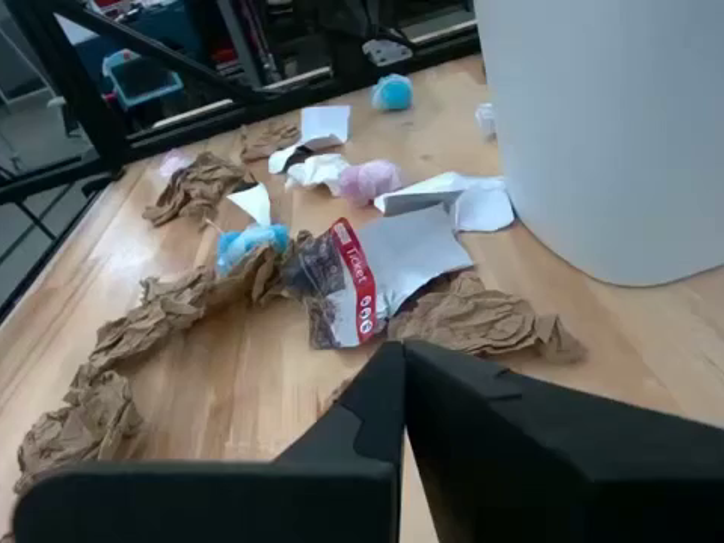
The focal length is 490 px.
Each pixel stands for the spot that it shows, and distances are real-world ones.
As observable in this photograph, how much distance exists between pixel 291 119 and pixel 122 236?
27.0 cm

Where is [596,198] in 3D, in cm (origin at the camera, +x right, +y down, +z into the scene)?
(12.1, -3.8, 25.2)

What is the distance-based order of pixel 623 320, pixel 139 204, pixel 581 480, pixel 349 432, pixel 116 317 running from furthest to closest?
pixel 139 204 → pixel 116 317 → pixel 623 320 → pixel 349 432 → pixel 581 480

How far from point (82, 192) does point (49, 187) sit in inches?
4.05

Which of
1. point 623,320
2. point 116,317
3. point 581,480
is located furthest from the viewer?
point 116,317

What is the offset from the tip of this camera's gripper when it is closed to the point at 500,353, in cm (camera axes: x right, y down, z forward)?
(6.0, 2.2, 13.4)

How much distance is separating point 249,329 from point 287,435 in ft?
0.312

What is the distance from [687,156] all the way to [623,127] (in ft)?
0.107

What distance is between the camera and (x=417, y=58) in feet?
2.177

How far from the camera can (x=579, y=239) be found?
27.7 centimetres

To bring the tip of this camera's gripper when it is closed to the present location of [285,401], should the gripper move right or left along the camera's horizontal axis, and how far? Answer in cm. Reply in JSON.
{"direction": "left", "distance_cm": 5.1}

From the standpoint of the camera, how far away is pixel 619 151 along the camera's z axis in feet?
0.751

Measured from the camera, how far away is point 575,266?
28.9cm

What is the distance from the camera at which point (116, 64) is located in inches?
90.29

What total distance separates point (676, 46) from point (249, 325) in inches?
10.72

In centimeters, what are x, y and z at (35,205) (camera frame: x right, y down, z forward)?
(-46.8, -9.4, 68.5)

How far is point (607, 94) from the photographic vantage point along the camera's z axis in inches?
8.53

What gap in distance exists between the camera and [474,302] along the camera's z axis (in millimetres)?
265

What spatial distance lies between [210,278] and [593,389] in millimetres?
259

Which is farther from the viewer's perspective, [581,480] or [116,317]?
[116,317]

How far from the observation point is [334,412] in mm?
70

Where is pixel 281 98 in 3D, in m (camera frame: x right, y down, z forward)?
(-0.112, -0.238, 0.672)

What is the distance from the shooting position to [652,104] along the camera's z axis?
8.34 inches

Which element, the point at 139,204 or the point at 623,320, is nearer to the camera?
the point at 623,320

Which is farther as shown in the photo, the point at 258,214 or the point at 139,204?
the point at 139,204

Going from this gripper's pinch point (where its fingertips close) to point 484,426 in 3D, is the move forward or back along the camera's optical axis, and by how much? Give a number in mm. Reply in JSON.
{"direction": "back", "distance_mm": 46}

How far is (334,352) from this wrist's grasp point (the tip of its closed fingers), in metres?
0.179
